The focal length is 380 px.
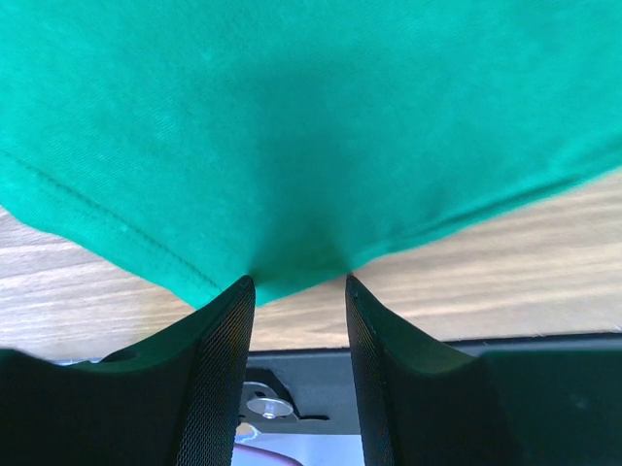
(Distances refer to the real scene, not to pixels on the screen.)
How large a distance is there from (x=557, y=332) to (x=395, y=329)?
4.50 inches

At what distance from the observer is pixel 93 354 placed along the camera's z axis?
23.2 cm

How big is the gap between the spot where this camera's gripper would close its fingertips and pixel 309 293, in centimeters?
1.3

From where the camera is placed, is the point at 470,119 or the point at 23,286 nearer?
the point at 470,119

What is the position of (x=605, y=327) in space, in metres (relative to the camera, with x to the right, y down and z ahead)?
(0.123, 0.038, 0.158)

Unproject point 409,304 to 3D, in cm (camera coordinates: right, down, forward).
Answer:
(4.0, 2.8, 15.9)

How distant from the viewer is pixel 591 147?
0.305ft

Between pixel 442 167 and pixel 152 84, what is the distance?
0.256ft

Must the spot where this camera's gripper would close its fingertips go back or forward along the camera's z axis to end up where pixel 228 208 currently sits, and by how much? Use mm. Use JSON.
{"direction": "back", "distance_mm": 26}

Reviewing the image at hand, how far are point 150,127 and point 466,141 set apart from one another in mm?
84

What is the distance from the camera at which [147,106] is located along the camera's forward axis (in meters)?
0.098

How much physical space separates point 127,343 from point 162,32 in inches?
7.19

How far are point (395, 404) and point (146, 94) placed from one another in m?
0.091

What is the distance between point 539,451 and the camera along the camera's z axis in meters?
0.028

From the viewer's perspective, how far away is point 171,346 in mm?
82

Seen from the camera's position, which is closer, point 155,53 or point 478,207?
point 155,53

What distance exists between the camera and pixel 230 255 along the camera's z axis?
0.462 ft

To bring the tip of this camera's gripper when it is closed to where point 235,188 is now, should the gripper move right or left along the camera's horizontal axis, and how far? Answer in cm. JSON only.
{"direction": "left", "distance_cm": 1.7}

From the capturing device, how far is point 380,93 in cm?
9.0

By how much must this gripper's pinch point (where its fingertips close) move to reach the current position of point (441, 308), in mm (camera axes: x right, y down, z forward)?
(60, 11, 9)

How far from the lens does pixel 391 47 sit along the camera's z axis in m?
0.082

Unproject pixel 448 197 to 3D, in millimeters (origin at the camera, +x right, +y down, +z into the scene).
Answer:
(39, -12, 109)

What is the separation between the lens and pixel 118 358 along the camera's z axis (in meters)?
0.073

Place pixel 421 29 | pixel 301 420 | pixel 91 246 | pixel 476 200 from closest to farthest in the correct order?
pixel 421 29 → pixel 476 200 → pixel 91 246 → pixel 301 420

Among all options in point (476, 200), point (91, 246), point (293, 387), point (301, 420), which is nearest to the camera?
point (476, 200)

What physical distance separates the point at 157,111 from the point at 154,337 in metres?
0.058

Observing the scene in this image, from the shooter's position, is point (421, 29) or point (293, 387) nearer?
point (421, 29)
